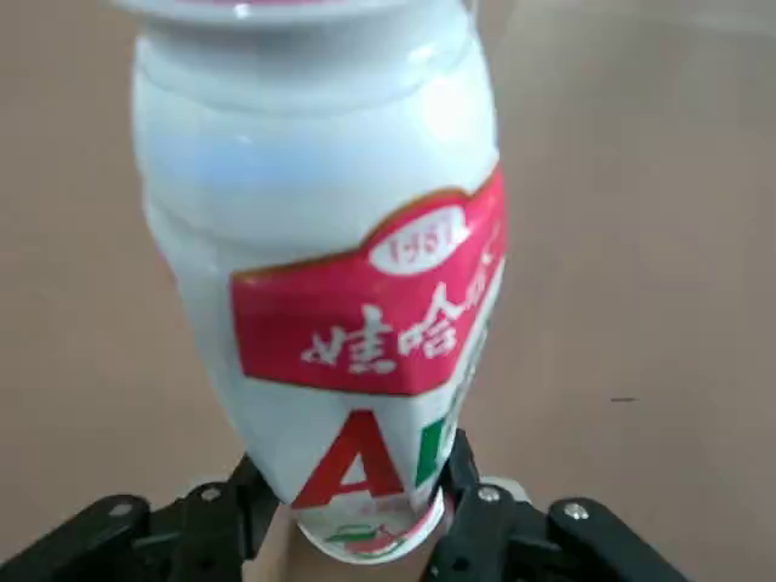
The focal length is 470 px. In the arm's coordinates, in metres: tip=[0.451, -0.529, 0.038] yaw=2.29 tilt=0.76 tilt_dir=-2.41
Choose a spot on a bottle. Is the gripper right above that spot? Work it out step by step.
Bottle: pixel (317, 150)
Spot straight below the gripper: (365, 450)
Gap right in the image ≈ 0.003 m
Gap up in the image ≈ -0.007 m (measured parallel to the ground, though from here the point appears above the landing spot)
Image right, in the arm's axes = (cos(yaw), sin(yaw)) = (cos(2.29), sin(2.29)) = (-0.659, 0.752)
Image up, in the arm's axes = (-sin(yaw), cos(yaw)) = (-0.752, -0.659)
Move = gap right · image right + gap up · image up = 0.003 · (-0.659, 0.752) + (-0.007) · (-0.752, -0.659) = (0.003, 0.007) m
Target = tip + move = (0.451, -0.529) + (0.003, 0.007) = (0.454, -0.522) m
Distance to move = √(0.003² + 0.007²) = 0.008 m
Lined up (within 0.02 m)? 0.008 < 0.02, so yes
